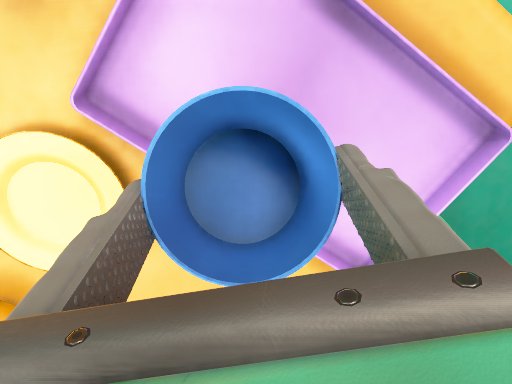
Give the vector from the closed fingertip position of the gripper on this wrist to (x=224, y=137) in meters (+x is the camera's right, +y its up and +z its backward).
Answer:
(-0.015, 0.032, -0.063)

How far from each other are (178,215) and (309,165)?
0.263 feet

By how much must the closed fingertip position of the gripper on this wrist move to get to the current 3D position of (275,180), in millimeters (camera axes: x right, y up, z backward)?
(18, 4, -64)

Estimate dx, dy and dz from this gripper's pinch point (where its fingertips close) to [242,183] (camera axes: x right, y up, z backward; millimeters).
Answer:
(-3, 2, -64)

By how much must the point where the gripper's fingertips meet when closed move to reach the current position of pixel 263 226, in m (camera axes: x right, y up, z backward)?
(0.010, -0.026, -0.065)

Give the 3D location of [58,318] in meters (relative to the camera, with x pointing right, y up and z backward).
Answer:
(-0.040, -0.026, -0.076)

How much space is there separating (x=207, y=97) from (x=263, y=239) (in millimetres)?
114

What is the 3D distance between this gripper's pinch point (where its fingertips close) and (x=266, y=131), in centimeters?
6.8

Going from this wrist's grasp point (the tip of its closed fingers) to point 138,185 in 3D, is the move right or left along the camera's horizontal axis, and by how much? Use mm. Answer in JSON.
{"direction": "left", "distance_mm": 49}

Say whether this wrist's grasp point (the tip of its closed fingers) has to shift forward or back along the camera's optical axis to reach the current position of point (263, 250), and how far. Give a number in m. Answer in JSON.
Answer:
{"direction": "forward", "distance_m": 0.037}

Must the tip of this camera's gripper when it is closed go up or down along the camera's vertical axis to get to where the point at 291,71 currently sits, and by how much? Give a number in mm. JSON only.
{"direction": "up", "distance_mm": 92}

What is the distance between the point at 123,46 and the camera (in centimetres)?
29.1

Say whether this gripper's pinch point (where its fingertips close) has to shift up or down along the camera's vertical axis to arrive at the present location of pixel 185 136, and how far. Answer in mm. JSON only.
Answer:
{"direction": "up", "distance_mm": 26}

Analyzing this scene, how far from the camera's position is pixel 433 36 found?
29.4 centimetres

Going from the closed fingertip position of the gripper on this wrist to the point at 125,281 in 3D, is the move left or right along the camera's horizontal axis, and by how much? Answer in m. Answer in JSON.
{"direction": "left", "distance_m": 0.042}

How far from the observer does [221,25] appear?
286 mm

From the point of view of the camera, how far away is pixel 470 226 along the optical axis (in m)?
1.257

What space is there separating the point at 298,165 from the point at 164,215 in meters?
0.096

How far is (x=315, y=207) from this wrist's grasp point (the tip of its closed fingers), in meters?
0.044

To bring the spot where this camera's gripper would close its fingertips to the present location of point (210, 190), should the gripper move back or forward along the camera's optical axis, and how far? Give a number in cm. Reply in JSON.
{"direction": "forward", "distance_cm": 6.3}
